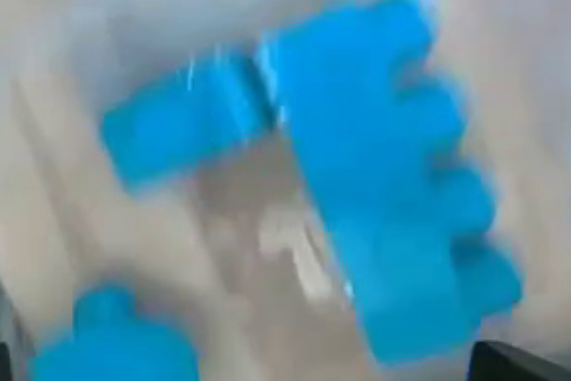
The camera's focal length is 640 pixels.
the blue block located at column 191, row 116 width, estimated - 3.2 centimeters
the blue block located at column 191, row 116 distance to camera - 21.6 centimeters
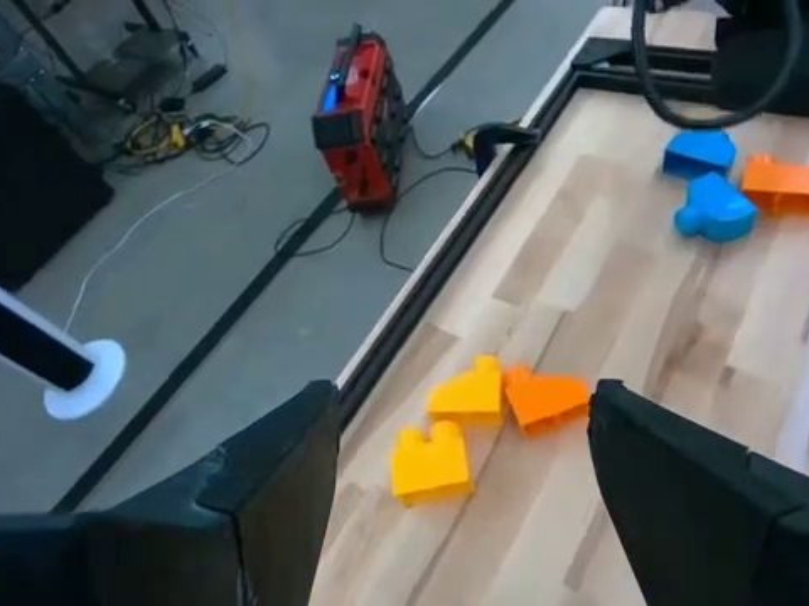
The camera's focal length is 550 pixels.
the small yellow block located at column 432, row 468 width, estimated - 6.3 centimeters
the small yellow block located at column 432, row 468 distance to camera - 44.4 centimeters
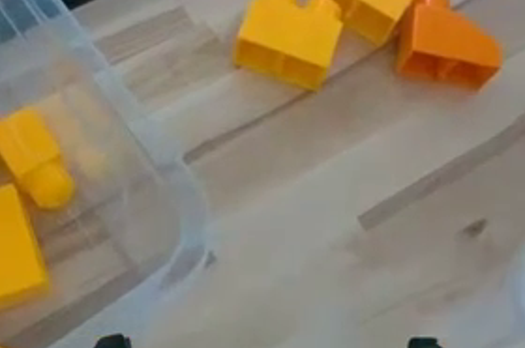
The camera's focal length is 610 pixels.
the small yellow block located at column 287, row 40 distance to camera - 39.7 centimeters
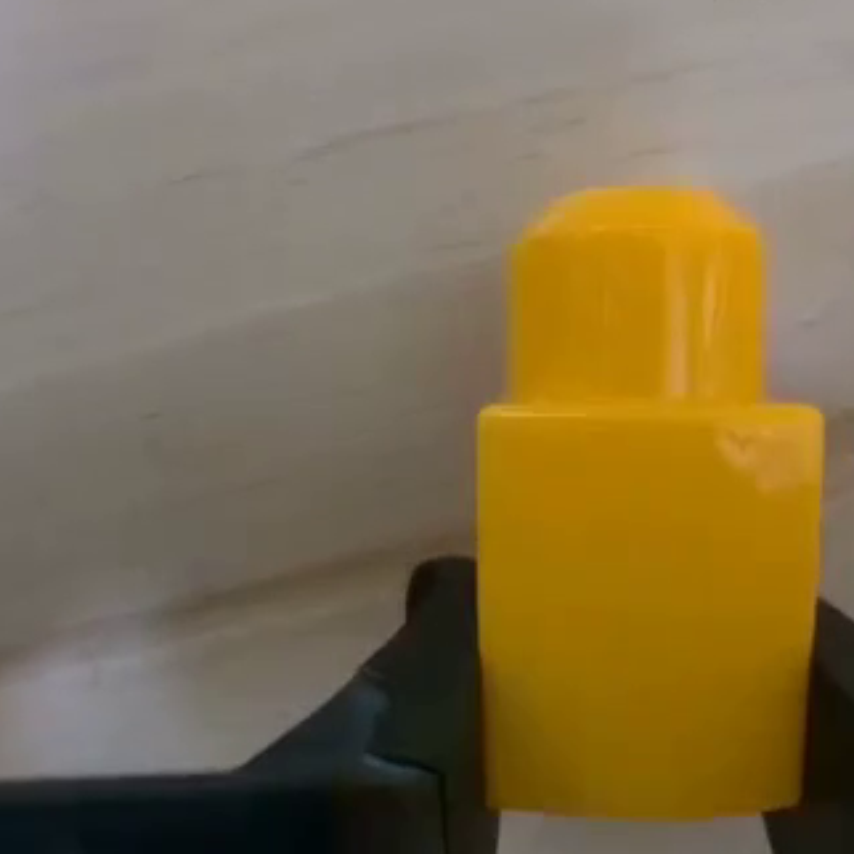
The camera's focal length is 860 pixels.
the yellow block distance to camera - 7.8 centimeters
